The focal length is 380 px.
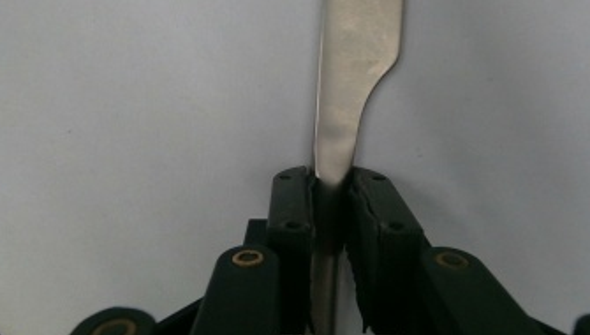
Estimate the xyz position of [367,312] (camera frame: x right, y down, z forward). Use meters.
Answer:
(0.014, 0.029, 0.075)

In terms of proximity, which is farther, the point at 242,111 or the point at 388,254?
the point at 242,111

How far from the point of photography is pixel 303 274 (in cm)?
7.2

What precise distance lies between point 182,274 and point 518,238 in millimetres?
95

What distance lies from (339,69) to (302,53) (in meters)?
0.017

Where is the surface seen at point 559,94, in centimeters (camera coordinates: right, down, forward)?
(6.9, -1.9, 10.0)

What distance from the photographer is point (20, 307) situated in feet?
0.363

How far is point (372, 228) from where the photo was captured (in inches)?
2.85

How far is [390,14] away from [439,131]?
33 millimetres

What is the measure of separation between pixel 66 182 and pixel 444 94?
10.5cm

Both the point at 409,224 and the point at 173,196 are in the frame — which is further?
the point at 173,196

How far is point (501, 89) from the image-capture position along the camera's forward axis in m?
0.100

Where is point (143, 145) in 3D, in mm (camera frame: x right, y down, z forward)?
(-41, -6, 103)

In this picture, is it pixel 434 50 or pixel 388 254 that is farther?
pixel 434 50

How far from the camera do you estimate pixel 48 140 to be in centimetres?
10.3

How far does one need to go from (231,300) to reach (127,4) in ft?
0.265

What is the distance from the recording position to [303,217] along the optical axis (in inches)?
2.90

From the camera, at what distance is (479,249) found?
0.351ft

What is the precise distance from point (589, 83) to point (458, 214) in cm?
4.7

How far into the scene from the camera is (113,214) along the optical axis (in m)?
0.106

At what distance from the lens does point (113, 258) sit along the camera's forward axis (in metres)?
0.108
